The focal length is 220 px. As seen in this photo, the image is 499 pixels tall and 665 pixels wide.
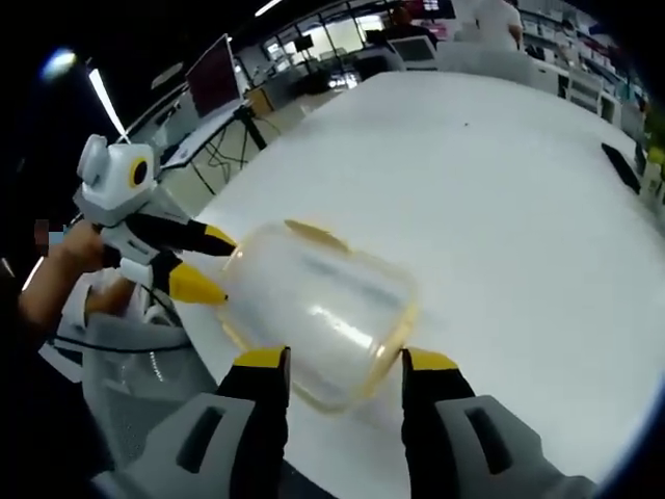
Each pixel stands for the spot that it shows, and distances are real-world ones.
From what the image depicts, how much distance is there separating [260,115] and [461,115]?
16.284ft

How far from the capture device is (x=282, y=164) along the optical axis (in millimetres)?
445

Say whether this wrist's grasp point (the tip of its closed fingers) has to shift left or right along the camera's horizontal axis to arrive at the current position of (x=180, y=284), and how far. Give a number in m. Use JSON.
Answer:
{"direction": "left", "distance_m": 0.131}

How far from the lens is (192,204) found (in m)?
1.894

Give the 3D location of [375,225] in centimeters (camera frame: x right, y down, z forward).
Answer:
(4.1, -3.4, 26.3)

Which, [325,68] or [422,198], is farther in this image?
[325,68]

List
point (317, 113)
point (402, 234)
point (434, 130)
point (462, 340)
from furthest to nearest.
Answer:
point (317, 113), point (434, 130), point (402, 234), point (462, 340)

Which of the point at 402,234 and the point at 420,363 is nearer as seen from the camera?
the point at 420,363

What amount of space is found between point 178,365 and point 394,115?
62.7cm

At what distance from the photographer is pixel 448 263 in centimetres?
20.5

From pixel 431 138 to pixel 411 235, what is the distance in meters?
0.225

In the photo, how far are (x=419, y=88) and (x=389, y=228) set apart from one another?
58.8cm

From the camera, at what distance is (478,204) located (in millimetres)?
230

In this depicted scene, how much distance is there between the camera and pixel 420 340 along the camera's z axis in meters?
0.175

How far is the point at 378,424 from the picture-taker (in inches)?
5.62

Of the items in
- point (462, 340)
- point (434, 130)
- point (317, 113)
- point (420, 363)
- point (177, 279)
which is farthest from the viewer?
point (317, 113)

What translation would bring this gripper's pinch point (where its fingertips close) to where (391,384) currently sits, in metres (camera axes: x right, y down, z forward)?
(0.031, 0.057, 0.034)

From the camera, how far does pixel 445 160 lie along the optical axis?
0.291 metres

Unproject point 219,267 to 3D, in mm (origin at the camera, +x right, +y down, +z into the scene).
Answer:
(-199, 24, 321)

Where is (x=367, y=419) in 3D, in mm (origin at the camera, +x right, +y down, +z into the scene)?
(22, 143, 148)

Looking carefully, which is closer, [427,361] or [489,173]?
[427,361]

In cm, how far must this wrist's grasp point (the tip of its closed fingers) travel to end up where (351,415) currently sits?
9.1

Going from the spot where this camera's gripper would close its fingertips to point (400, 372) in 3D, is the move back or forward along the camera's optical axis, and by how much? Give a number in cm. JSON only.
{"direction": "forward", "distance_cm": 3.7}

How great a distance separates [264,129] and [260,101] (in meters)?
1.392

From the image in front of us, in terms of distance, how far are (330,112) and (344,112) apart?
59 millimetres

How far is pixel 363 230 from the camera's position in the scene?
0.264 meters

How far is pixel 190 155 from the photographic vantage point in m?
0.407
